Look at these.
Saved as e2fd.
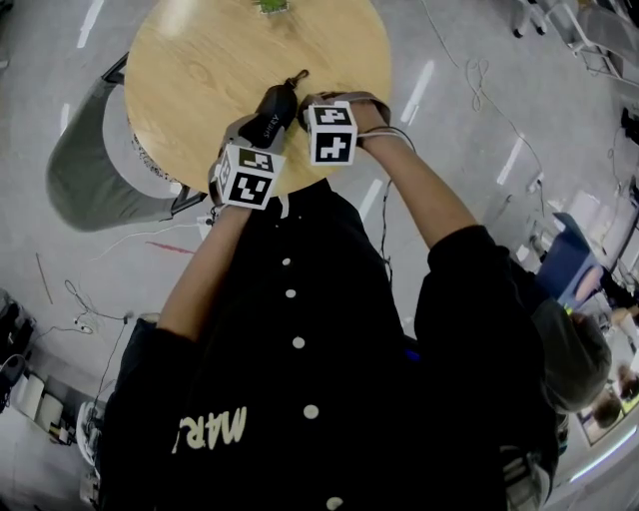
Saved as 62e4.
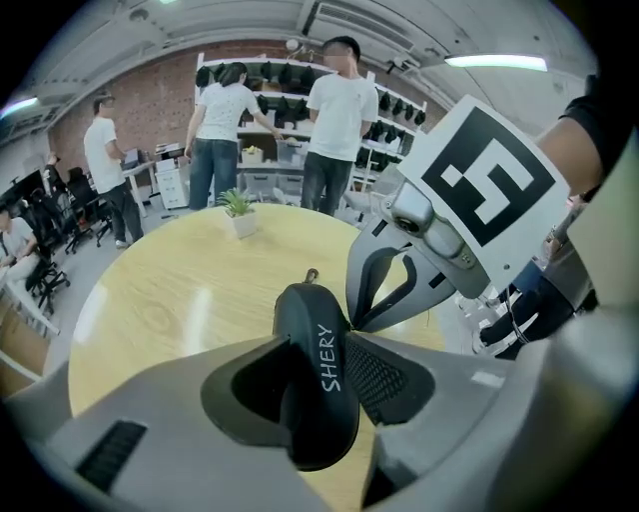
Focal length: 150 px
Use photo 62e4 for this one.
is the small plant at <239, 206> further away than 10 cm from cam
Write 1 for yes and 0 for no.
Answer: 1
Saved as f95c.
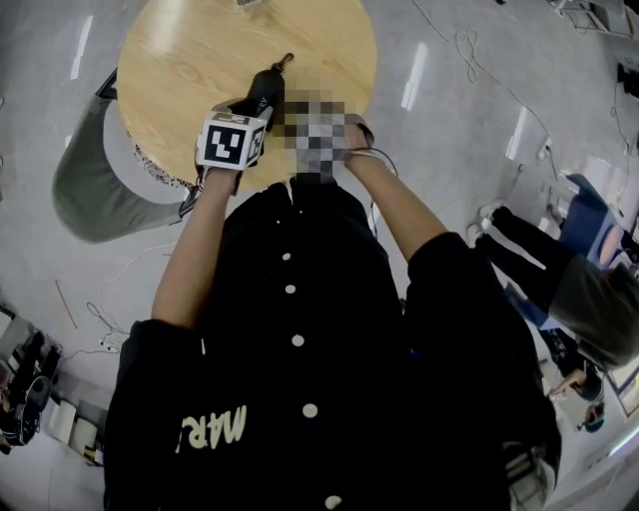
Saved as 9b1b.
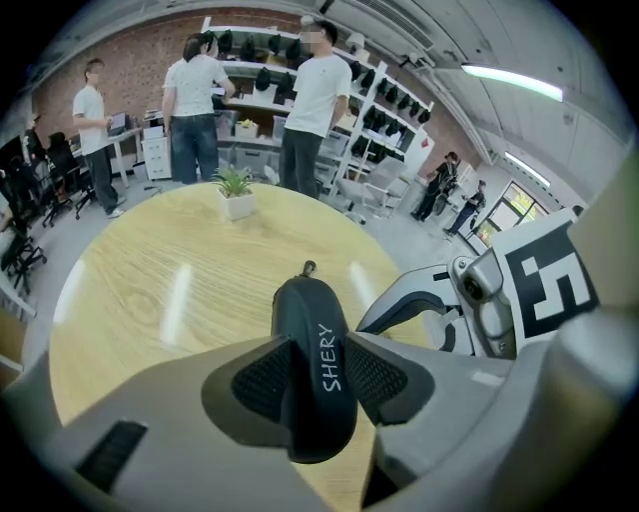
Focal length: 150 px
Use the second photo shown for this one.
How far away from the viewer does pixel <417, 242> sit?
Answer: approx. 10.3 cm
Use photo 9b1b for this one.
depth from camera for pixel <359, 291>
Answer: approx. 22.3 cm
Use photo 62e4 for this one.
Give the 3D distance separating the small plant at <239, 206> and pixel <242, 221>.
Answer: approx. 2.7 cm
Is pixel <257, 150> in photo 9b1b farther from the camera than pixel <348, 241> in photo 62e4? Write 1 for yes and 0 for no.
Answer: 1
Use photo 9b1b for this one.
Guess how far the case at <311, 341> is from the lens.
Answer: approx. 10.3 cm
